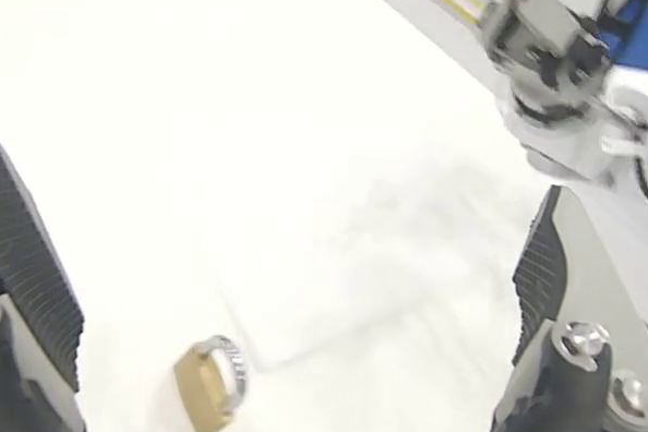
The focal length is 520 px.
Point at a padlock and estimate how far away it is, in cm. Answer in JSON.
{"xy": [206, 391], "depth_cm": 27.0}
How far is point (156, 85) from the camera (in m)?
0.440
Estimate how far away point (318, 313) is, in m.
0.372
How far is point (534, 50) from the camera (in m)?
0.327
